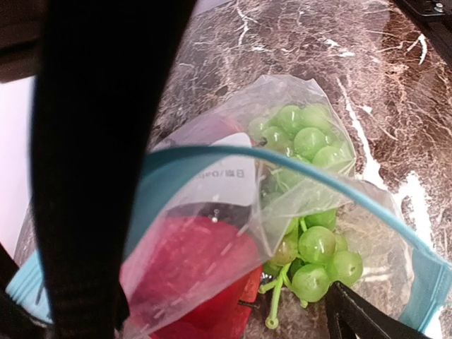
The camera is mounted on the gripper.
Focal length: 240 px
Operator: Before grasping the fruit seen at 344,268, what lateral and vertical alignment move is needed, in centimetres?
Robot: 5.4 to the right / 0.7 up
